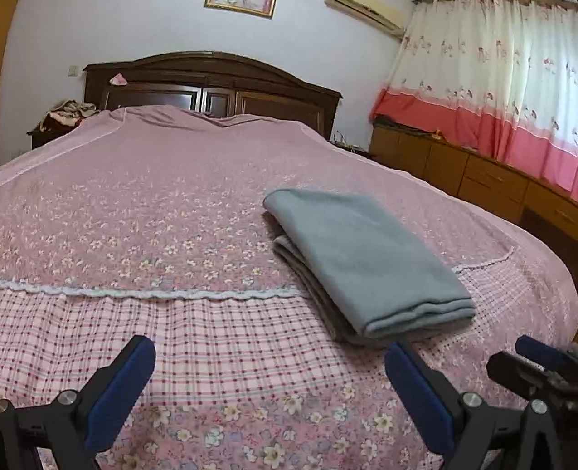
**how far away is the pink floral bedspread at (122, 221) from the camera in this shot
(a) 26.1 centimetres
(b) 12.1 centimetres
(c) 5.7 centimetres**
a

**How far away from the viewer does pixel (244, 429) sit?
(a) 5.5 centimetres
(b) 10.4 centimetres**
b

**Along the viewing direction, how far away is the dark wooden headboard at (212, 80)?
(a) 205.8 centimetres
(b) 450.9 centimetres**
a

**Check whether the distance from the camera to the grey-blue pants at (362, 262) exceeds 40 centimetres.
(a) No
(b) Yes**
a

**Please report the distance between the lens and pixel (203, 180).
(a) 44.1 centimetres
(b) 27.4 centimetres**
a

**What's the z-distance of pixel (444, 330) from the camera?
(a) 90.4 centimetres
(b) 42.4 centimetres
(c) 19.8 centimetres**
c

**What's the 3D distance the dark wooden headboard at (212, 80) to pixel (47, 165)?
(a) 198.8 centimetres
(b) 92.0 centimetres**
a

